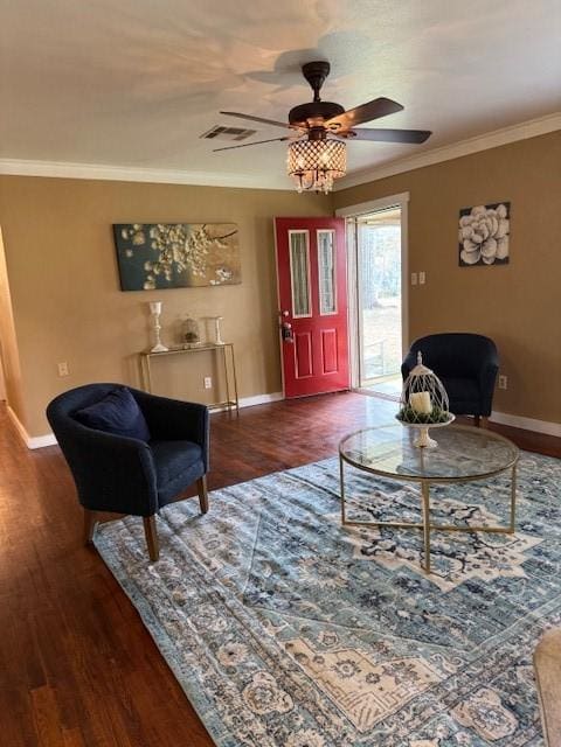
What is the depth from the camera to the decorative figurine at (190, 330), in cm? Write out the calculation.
Edge pixels: (188, 317), (192, 346)
Actual size across the view ≈ 29.7 cm
Apparent size = √((192 − 188)² + (346 − 317)²) = 29 px
Focal length ≈ 500 px
Depth = focal length × actual size ÷ apparent size = 500 × 29.7 ÷ 29 = 512.1 cm
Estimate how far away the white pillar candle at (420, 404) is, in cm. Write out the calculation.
Edge pixels: (424, 391), (424, 415)
Actual size across the view ≈ 11.6 cm
Apparent size = 415 − 391 = 24 px
Depth = focal length × actual size ÷ apparent size = 500 × 11.6 ÷ 24 = 241.7 cm
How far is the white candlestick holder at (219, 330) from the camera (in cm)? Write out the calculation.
Edge pixels: (217, 316), (219, 344)
Actual size across the view ≈ 29.6 cm
Apparent size = √((219 − 217)² + (344 − 316)²) = 28 px
Depth = focal length × actual size ÷ apparent size = 500 × 29.6 ÷ 28 = 528.6 cm
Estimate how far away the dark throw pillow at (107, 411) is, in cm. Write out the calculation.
Edge pixels: (73, 414), (149, 434)
Actual size across the view ≈ 41.7 cm
Apparent size = √((149 − 73)² + (434 − 414)²) = 79 px
Depth = focal length × actual size ÷ apparent size = 500 × 41.7 ÷ 79 = 263.9 cm
